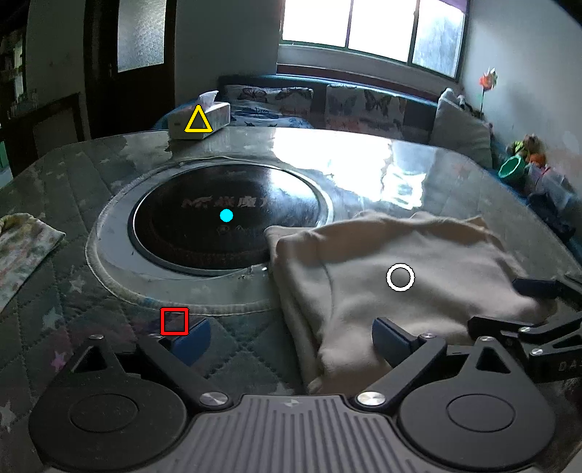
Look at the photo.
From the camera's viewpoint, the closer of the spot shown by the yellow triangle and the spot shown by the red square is the spot shown by the red square.
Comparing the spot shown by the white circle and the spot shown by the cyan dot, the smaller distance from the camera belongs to the spot shown by the white circle.
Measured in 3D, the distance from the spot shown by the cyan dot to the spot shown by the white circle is 18.9cm.
